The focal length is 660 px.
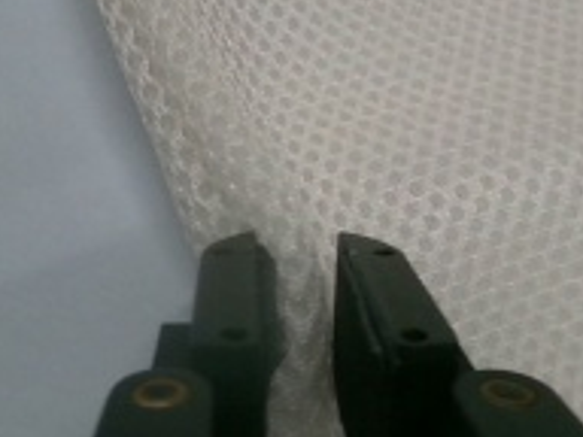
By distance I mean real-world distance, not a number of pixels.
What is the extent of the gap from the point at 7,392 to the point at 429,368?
0.234ft

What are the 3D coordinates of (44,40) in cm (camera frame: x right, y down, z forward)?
(-4.9, -3.5, 12.9)

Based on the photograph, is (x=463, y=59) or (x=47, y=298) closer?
(x=47, y=298)

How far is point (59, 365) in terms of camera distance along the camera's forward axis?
0.110 meters

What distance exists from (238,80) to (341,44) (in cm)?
3.1

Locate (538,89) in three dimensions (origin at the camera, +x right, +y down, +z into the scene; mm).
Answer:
(56, -29, 158)

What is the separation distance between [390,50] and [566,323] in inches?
2.72

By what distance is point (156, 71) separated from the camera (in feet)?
0.375

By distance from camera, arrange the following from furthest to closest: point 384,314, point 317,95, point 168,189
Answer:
1. point 317,95
2. point 168,189
3. point 384,314

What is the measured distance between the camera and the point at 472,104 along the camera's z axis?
150 millimetres

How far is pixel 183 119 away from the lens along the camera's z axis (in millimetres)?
111

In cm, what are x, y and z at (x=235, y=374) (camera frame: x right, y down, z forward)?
(-0.6, 1.8, 7.4)

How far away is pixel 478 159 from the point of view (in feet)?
0.465

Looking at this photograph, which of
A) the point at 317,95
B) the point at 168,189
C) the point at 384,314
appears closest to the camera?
the point at 384,314

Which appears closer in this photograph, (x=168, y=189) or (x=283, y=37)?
(x=168, y=189)

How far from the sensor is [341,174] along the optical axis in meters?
0.133

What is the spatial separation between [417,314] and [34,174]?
0.077 metres

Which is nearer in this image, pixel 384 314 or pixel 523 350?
pixel 384 314

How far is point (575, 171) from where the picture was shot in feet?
0.473

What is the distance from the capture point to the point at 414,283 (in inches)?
3.49

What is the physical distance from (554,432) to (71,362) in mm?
78

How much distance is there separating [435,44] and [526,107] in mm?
25

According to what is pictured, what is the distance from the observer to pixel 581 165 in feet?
0.477
